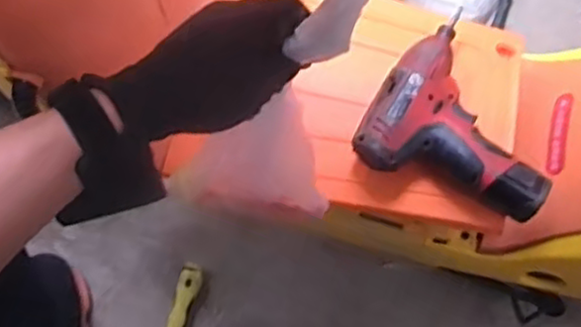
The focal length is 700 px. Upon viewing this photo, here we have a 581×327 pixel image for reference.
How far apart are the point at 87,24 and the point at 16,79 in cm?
6.7

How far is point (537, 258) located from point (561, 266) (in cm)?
2.3

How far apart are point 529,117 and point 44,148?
1.772 feet

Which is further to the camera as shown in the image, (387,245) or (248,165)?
(387,245)

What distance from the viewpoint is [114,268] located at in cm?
87.5

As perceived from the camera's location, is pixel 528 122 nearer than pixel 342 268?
Yes

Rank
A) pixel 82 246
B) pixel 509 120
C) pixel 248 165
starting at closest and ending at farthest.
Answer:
pixel 248 165
pixel 509 120
pixel 82 246

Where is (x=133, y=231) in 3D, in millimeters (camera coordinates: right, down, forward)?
(-200, 85, 886)

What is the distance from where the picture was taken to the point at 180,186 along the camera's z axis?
63.0cm

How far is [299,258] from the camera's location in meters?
0.896

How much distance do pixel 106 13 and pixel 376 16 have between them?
1.702 feet

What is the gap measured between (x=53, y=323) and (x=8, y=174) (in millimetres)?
450

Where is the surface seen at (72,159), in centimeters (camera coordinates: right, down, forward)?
(-11.9, -0.2, 37.8)

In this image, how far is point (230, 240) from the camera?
891 mm

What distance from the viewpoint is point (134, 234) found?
885 mm

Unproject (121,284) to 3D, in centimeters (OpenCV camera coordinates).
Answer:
(-21.1, 14.9, 87.1)

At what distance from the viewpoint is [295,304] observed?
0.881m

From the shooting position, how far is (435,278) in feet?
2.954

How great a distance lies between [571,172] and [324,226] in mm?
242

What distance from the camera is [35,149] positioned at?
0.362 m

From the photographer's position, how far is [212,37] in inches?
17.11

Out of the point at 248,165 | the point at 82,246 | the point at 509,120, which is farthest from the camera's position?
the point at 82,246
